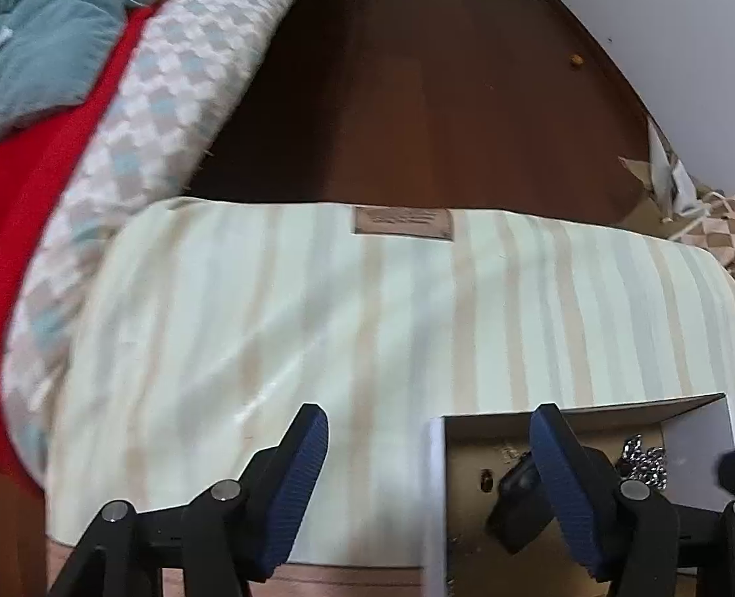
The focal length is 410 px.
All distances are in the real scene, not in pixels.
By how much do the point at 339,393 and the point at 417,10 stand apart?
1757 mm

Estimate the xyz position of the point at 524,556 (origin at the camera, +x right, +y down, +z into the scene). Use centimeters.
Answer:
(8.6, 15.2, 18.8)

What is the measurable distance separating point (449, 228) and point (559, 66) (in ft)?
4.54

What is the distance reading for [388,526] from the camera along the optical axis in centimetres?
20.2

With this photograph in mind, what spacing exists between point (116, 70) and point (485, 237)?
0.48 m

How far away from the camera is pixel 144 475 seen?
0.21 metres

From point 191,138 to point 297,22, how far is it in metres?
1.36

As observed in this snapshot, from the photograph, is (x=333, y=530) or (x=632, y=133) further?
(x=632, y=133)

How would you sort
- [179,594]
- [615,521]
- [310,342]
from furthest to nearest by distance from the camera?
[310,342], [179,594], [615,521]

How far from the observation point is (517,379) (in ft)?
0.79

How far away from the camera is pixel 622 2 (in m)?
0.96

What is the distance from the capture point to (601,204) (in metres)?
0.90

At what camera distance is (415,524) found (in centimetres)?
20.2

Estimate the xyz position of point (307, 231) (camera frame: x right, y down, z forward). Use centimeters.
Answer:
(-4.5, -4.9, 29.3)

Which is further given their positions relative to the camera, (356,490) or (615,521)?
(356,490)

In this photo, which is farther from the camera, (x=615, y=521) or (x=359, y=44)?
(x=359, y=44)

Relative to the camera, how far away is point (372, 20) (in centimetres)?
134.9

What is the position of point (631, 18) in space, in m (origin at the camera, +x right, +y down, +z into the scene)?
(0.878, -1.012, 0.933)

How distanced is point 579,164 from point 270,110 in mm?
888

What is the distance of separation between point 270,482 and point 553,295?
0.24 meters

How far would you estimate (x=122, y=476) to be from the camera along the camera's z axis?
21.1 centimetres

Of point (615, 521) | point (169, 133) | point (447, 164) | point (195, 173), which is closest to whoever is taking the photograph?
point (615, 521)

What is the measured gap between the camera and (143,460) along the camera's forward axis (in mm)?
217
